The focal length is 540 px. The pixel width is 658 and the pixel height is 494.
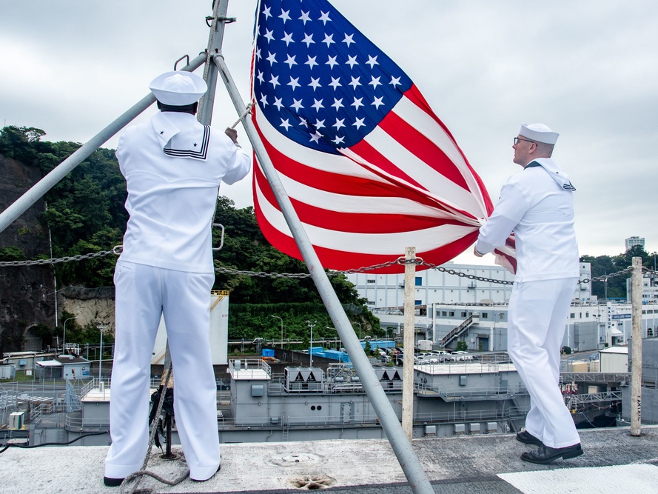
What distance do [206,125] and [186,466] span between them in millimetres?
1443

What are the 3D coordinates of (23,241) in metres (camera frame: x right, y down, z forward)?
(-18.19, -0.35, 32.12)

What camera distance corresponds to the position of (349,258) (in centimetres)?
377

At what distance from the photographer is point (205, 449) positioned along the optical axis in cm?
212

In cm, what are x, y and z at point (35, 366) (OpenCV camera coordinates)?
(-1332, 543, 2445)

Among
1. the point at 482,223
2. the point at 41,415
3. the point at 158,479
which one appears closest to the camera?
the point at 158,479

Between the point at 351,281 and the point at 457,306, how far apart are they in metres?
8.77

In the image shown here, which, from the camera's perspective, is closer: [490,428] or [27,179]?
[490,428]

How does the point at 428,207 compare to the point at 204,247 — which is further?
the point at 428,207

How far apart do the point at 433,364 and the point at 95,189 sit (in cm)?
2464

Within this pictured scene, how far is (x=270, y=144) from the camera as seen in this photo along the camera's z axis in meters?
3.63

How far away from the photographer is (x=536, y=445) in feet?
9.17

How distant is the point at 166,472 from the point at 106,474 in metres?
0.25

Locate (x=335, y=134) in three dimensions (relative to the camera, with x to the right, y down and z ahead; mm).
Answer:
(45, -758, 3617)

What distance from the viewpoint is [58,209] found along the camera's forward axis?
111ft

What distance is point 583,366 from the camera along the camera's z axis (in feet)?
90.4

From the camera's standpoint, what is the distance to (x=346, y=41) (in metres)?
3.49

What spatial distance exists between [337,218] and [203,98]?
1446 millimetres

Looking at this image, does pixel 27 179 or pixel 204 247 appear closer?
pixel 204 247

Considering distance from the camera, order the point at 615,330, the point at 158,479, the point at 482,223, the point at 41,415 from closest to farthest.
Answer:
the point at 158,479, the point at 482,223, the point at 41,415, the point at 615,330

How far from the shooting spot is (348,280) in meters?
42.9

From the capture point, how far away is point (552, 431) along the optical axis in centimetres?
247

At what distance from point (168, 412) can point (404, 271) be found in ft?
4.84
